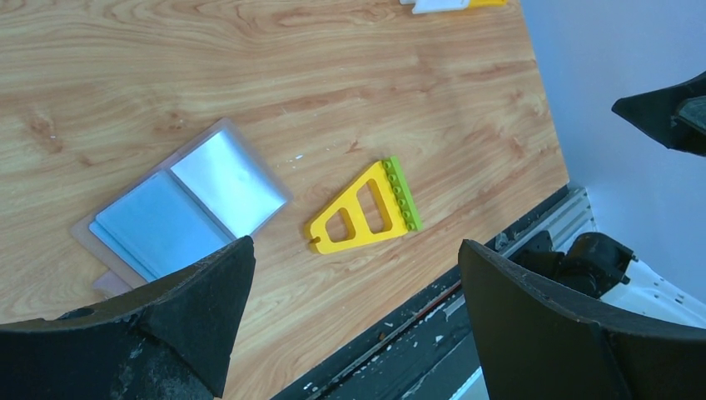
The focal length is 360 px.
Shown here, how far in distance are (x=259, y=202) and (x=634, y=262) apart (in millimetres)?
510

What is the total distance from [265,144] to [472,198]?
33.3cm

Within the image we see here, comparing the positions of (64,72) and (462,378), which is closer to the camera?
(64,72)

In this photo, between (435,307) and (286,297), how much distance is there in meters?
0.221

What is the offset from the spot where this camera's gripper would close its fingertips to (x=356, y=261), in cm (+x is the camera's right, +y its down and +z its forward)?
(-0.2, 4.9, 26.9)

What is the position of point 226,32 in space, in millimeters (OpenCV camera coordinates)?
(-132, -169, 354)

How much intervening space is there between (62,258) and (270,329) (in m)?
0.180

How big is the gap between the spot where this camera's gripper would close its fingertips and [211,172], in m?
0.219

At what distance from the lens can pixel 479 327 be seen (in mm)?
125

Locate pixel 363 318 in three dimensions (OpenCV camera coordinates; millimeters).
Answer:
(4, 133, 416)

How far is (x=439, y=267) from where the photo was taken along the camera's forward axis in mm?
497

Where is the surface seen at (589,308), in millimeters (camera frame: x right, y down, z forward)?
(52, 24, 81)

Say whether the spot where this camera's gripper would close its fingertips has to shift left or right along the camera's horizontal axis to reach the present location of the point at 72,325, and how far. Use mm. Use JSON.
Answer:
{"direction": "left", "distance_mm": 47}

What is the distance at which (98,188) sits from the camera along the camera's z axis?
28.2 cm

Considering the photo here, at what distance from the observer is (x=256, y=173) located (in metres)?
0.337

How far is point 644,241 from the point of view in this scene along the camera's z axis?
0.731m

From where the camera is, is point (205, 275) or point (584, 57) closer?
point (205, 275)

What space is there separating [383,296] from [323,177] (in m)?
0.160

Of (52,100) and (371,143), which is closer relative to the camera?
(52,100)

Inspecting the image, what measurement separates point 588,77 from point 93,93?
0.785 meters

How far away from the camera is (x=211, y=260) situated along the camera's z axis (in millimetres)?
114

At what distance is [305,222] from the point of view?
385 millimetres

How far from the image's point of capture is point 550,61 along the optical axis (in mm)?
725

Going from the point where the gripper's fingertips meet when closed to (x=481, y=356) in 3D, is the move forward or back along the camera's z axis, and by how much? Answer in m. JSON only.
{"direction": "back", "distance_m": 0.027}

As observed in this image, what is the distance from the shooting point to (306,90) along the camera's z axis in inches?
15.82

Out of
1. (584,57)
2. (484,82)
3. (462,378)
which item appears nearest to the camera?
(462,378)

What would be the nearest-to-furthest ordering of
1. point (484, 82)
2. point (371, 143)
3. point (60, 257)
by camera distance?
point (60, 257) → point (371, 143) → point (484, 82)
